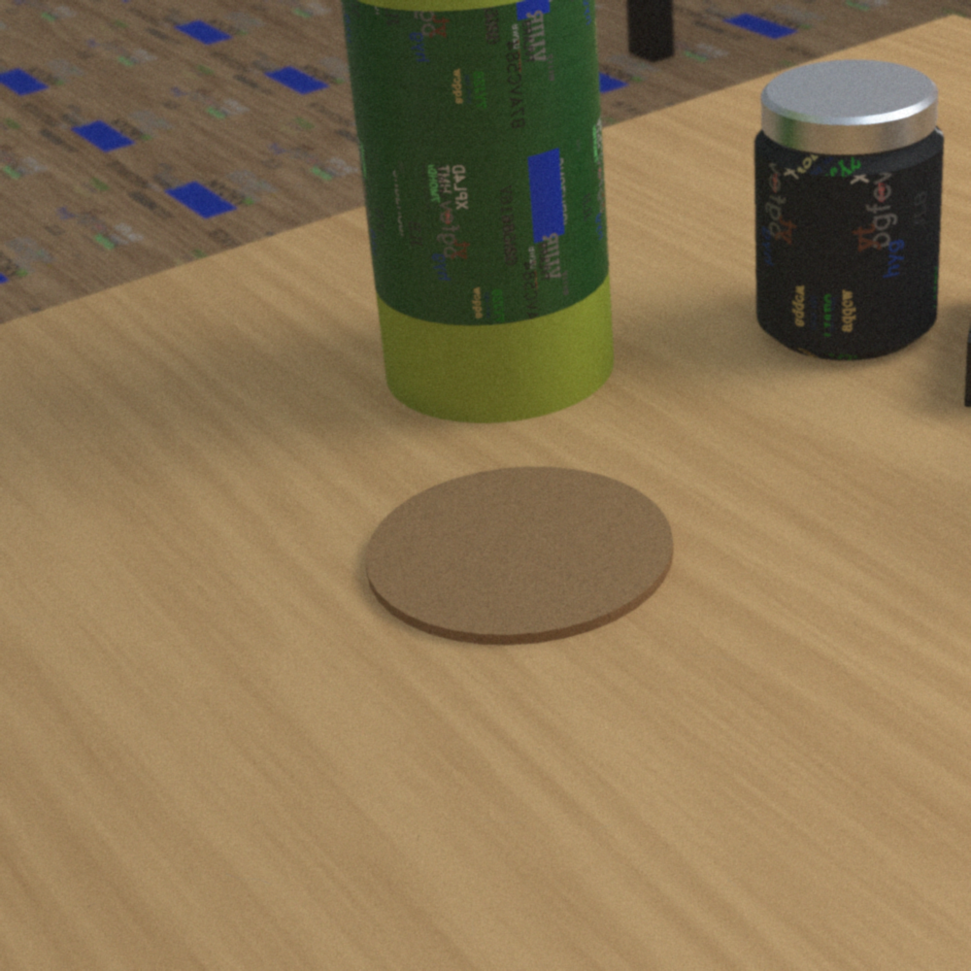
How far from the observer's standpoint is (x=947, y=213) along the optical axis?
0.863 metres

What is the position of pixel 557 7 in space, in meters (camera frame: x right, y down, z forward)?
(0.024, -0.159, 0.670)

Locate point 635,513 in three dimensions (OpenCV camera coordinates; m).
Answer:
(0.050, 0.009, 0.669)

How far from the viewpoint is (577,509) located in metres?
0.674

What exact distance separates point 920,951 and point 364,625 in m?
0.213

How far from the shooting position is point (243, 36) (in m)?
3.399

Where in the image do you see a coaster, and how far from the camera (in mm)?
(519,555), 652 mm

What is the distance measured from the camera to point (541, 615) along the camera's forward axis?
0.623 metres

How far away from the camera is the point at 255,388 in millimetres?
776

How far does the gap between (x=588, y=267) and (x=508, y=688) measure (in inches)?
7.52

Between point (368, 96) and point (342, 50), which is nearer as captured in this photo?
point (368, 96)

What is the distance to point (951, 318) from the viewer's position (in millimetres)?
779

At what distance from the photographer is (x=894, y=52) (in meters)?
1.038

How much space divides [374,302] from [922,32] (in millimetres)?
394

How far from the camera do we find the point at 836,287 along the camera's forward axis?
28.95 inches

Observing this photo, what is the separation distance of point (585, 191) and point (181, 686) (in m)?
0.231

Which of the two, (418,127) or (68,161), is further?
(68,161)

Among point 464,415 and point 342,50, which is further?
point 342,50
